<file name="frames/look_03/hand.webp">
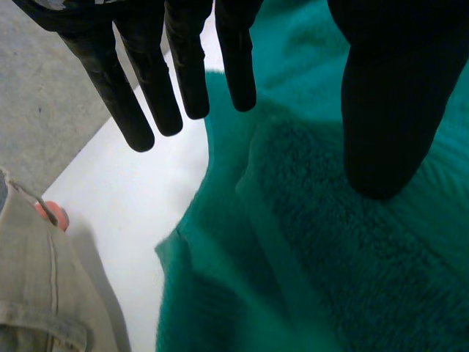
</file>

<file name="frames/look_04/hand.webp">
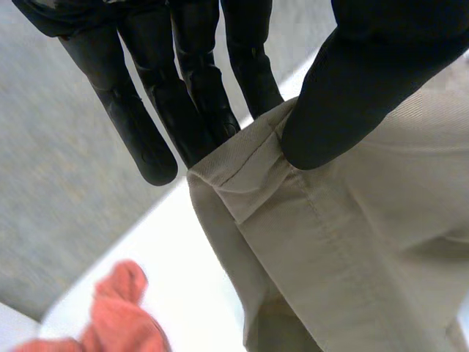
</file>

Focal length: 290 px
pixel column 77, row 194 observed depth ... 629 millimeters
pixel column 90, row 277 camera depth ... 632 millimeters
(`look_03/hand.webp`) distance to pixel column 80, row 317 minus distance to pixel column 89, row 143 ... -405 millimeters
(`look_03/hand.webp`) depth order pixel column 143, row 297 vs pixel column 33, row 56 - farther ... Pixel column 33, row 56
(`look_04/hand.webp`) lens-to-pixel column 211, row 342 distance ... 301 millimeters
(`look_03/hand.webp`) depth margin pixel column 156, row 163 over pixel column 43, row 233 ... 109 millimeters
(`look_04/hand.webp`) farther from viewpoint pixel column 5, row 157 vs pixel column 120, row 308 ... Pixel column 5, row 157
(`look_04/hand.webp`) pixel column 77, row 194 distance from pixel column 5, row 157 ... 148 millimeters
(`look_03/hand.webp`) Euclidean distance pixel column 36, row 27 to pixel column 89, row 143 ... 216 millimeters
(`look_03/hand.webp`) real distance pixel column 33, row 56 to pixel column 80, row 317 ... 527 millimeters
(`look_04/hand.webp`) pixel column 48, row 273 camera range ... 632 millimeters
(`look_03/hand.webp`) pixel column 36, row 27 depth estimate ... 500 millimeters
